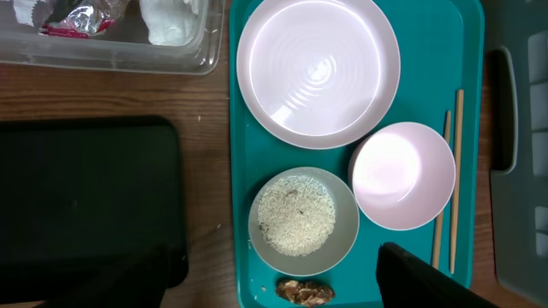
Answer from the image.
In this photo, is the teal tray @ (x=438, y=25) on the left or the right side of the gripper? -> right
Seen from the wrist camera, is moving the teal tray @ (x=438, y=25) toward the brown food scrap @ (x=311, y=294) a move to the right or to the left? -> left
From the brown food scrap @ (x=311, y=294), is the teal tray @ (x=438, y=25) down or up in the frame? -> up
